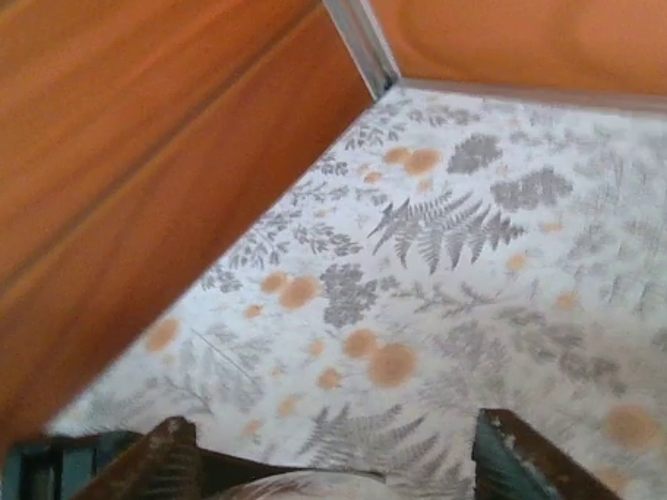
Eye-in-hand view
Question: distance camera point (152, 389)
Reply in plain English.
Answer: Measured from the camera, point (152, 389) is 574 millimeters away.

Question: camera to point (635, 491) longer than camera to point (617, 180)? (yes/no)
Answer: no

Question: Guess how far point (12, 88) is from the lens. Reply in plain English.
Answer: Point (12, 88) lies at roughly 554 millimeters from the camera.

Question: How far does the camera sit from point (138, 217)? Reply in plain English.
Answer: Point (138, 217) lies at roughly 672 millimeters from the camera.

